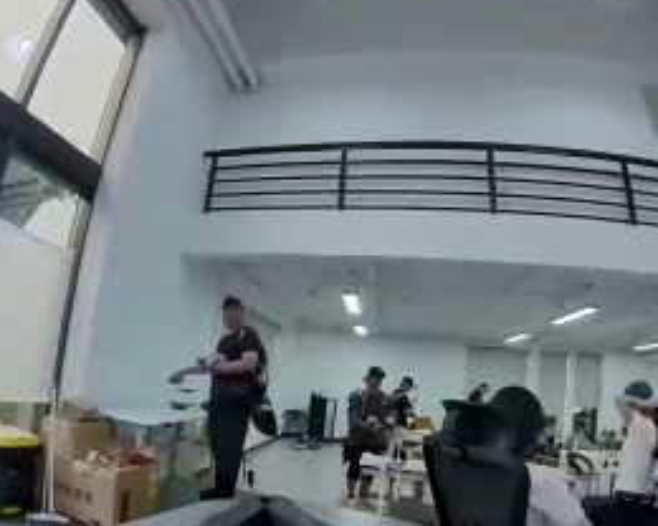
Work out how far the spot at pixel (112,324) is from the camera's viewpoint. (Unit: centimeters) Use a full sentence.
The camera sees the spot at pixel (112,324) at a depth of 274.3 centimeters.
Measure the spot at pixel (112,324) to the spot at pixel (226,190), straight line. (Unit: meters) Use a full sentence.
From the spot at pixel (112,324) to the spot at pixel (226,190) it is 1.967 meters.
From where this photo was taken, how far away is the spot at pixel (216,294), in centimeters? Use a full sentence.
In camera coordinates, the spot at pixel (216,294) has a depth of 457.6 centimeters.
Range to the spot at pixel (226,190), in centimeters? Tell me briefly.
The depth of the spot at pixel (226,190) is 408.8 centimeters.
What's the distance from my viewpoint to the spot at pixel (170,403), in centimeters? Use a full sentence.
From the lens, the spot at pixel (170,403) is about 348.3 centimeters away.
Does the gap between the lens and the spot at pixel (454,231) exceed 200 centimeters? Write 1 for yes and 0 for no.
1
